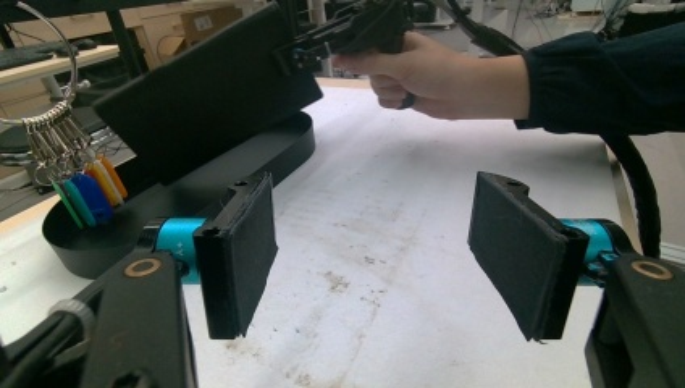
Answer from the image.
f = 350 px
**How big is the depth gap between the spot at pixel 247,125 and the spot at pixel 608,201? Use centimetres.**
Approximately 6.3 centimetres.

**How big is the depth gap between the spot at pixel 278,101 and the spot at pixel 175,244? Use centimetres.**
Approximately 26.2 centimetres.

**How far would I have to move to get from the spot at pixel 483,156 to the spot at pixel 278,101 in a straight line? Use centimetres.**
Close to 21.9 centimetres.

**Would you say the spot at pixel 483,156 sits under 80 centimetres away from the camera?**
Yes

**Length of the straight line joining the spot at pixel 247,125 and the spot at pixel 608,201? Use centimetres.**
Around 32.9 centimetres.

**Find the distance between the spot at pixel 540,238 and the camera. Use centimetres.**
Somewhere near 7.6 centimetres.

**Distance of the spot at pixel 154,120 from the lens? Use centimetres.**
I'd estimate 32.5 centimetres.

